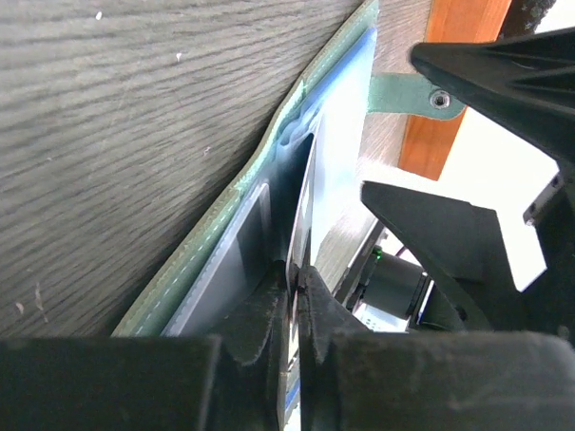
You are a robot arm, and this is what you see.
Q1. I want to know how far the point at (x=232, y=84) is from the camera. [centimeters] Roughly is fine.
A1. 9 centimeters

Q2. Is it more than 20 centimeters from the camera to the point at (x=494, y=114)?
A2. no

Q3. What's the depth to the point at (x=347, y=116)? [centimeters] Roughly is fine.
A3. 17 centimeters

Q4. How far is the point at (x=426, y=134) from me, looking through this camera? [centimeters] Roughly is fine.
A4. 40 centimeters

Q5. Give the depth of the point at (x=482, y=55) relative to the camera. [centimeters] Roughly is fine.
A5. 15 centimeters

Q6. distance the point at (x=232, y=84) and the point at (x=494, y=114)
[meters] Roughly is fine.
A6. 0.10 meters

